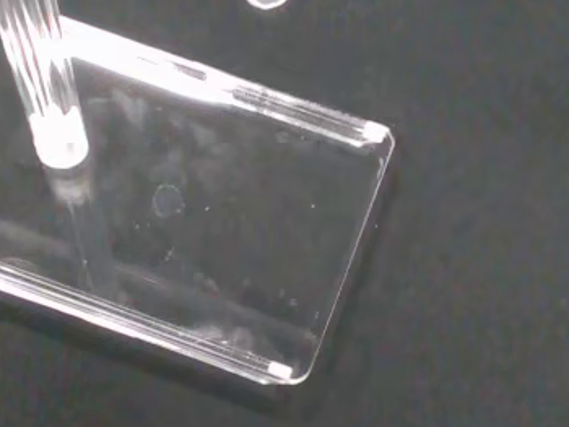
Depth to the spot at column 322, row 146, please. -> 13.2 inches
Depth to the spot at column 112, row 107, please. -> 13.3 inches
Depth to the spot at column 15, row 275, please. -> 12.1 inches
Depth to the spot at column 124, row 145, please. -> 13.0 inches
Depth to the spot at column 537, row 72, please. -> 14.2 inches
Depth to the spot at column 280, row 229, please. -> 12.6 inches
